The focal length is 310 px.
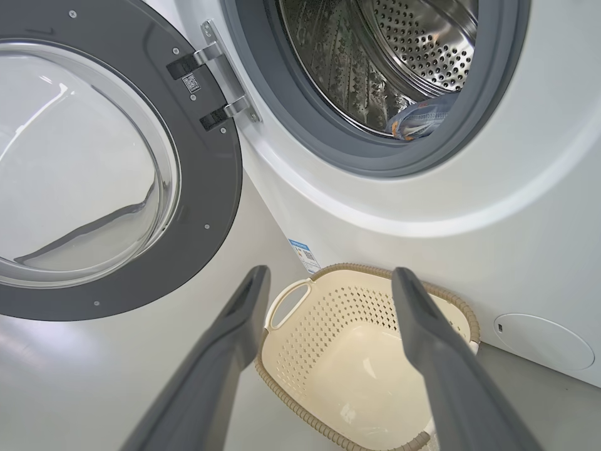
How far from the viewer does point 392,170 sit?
1.147 ft

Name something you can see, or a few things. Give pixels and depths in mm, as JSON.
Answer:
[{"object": "open door", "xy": [77, 163], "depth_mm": 386}, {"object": "clothes", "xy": [422, 118], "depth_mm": 369}, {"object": "basket", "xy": [459, 301], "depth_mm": 364}]

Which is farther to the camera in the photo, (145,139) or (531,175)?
(145,139)

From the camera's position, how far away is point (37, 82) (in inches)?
13.63

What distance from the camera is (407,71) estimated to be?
1.882 ft

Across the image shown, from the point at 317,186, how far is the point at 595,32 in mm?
352

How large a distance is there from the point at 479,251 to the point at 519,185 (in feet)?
0.29

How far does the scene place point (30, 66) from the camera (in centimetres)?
33.9

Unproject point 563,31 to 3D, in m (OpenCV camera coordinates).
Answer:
(0.164, -0.122, 0.171)

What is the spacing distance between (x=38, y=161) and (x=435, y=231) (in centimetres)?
47.5

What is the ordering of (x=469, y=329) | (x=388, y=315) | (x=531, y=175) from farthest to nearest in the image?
1. (x=388, y=315)
2. (x=469, y=329)
3. (x=531, y=175)

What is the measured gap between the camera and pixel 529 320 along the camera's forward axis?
1.056ft

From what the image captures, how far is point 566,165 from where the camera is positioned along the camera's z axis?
0.21 meters

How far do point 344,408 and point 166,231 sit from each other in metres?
0.39

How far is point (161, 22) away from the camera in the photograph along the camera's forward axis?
378 mm

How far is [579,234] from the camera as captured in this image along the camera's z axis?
22.5 centimetres

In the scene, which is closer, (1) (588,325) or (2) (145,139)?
(1) (588,325)

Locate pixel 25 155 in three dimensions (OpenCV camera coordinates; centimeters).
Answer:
(-31.8, -8.1, 36.1)
